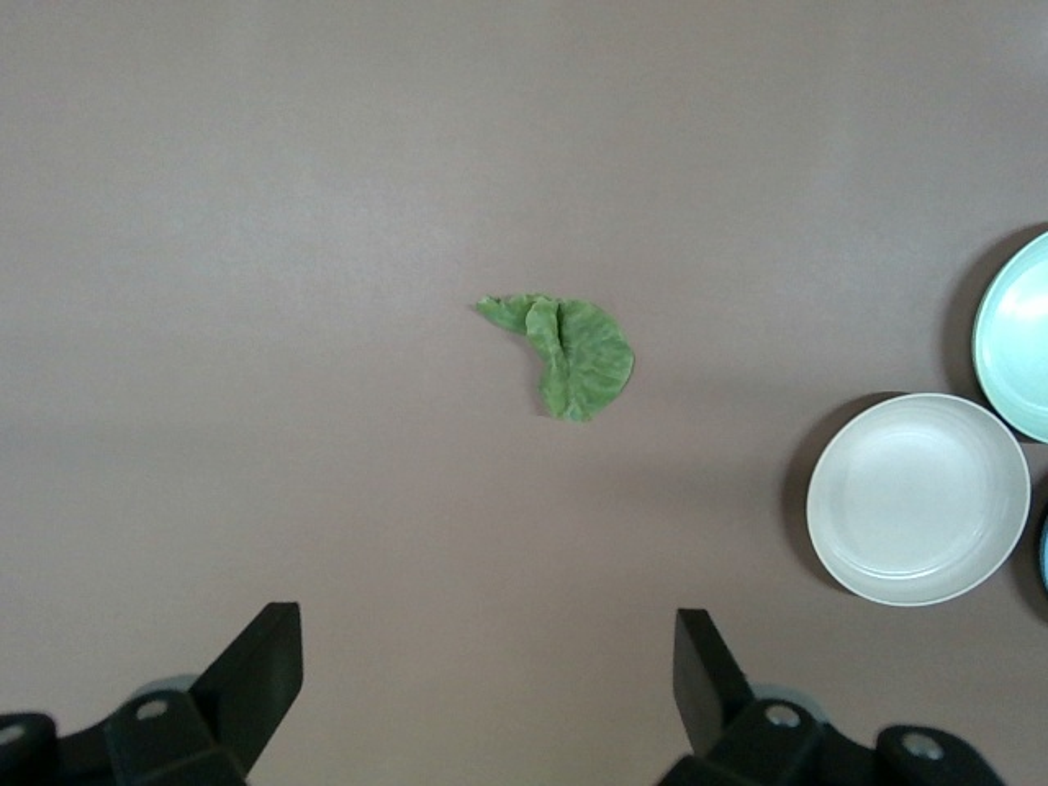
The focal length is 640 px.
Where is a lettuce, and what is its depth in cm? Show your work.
Location: (565, 349)
Edge pixels: (530, 293), (608, 404)
Apparent size = sqrt((608 - 530)**2 + (404 - 293)**2) = 136 px
Physical size ~ 12.2 cm
Distance = focal length * physical size / apparent size = 640 * 12.2 / 136 = 57.4 cm
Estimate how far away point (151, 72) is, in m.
0.543
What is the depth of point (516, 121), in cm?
54.5
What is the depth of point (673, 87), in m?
0.538
